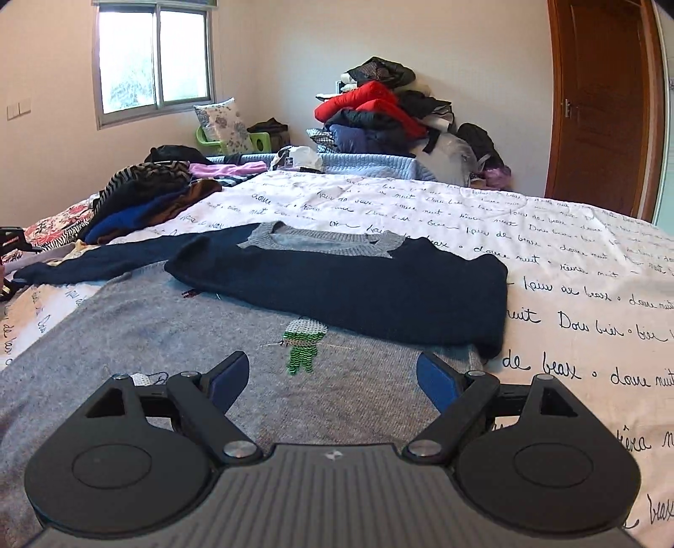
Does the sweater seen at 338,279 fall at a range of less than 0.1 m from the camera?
no
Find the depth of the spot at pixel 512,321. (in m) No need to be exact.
0.25 m
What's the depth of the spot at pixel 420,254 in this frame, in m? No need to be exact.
0.35 m
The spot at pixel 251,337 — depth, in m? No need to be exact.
0.26 m
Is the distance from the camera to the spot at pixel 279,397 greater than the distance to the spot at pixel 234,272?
no
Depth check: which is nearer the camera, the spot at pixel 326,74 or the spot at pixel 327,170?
the spot at pixel 327,170
